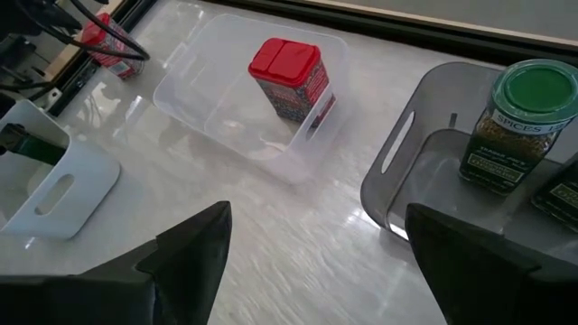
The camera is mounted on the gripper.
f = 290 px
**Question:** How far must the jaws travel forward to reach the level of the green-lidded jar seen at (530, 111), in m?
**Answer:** ~0.064 metres.

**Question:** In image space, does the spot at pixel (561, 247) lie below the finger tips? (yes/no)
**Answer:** Yes.

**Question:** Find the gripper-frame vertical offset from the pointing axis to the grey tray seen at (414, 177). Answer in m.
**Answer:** 0.053 metres down.

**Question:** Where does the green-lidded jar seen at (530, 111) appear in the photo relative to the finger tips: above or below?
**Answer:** Above.

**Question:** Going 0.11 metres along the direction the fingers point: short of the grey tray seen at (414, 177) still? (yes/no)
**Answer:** Yes.

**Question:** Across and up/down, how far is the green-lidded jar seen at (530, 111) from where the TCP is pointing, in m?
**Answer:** 0.120 metres to the right; 0.027 metres up.

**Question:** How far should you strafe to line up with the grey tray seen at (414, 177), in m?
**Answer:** 0.105 metres to the right.

